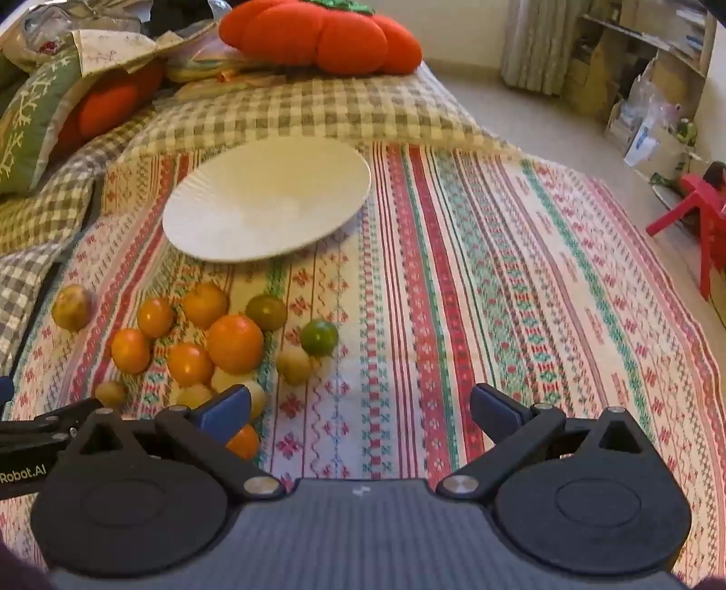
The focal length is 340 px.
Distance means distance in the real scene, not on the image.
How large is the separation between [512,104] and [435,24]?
28.62 inches

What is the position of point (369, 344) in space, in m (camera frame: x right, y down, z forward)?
(0.006, 0.025, 0.235)

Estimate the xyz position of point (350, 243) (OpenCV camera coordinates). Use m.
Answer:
(-0.008, -0.057, 0.296)

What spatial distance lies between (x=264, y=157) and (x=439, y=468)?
35.9 centimetres

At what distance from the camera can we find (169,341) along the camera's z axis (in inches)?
9.54

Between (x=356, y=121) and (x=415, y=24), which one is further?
(x=415, y=24)

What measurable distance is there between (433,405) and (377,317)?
3.04 inches

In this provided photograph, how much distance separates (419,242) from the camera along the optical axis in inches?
11.77

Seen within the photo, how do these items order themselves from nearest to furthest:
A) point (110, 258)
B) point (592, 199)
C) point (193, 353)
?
point (193, 353) → point (110, 258) → point (592, 199)

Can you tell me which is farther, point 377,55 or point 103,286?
point 377,55

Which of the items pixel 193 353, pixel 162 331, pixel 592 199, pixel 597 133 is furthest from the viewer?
pixel 597 133

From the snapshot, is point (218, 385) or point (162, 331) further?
point (162, 331)

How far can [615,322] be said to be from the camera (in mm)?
235

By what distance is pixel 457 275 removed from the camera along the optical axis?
0.274m

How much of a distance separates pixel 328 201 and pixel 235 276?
11.0cm

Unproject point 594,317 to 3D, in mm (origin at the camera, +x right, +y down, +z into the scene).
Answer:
(202, 7, 240)

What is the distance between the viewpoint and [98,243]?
0.338m

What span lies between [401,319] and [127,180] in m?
0.430

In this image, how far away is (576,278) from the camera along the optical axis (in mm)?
268

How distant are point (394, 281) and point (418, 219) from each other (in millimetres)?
88

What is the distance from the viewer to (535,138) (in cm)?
131.0

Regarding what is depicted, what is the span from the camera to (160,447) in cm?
7.4

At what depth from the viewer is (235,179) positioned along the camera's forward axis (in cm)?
34.5
